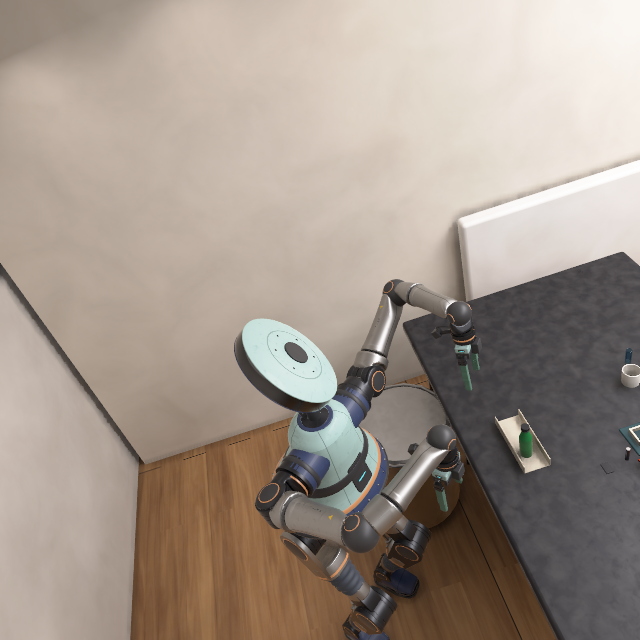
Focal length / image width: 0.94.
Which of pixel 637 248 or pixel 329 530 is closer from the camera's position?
pixel 329 530

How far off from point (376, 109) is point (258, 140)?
1.586 feet

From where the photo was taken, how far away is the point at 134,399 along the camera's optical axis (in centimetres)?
305.6

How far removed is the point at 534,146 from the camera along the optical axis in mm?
2630

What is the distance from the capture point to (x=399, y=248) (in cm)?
281.5

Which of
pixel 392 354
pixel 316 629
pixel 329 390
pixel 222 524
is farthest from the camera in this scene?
pixel 392 354

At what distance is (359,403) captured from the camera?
5.628 ft

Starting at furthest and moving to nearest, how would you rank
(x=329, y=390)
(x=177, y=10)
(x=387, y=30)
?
(x=387, y=30), (x=177, y=10), (x=329, y=390)

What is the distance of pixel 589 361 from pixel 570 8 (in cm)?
134.3

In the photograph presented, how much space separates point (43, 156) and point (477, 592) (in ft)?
7.821

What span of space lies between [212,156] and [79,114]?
0.497 metres

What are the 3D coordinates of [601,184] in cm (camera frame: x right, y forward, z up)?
(125.3, 268.7, 60.3)

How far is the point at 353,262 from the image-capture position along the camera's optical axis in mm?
2812

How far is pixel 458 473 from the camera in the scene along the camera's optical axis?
4.772ft

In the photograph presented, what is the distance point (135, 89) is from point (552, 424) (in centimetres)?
186.8

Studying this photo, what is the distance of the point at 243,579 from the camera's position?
106.41 inches

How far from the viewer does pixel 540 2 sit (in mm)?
2265

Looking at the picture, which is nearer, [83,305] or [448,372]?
[448,372]

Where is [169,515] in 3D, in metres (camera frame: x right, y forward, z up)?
(-0.764, 3.061, -0.992)

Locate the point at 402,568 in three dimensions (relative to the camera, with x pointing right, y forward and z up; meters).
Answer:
(0.341, 2.492, -1.026)

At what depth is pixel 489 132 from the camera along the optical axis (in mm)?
2547

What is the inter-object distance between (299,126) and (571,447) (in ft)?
5.023

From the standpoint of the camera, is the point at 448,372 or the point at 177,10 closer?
the point at 177,10
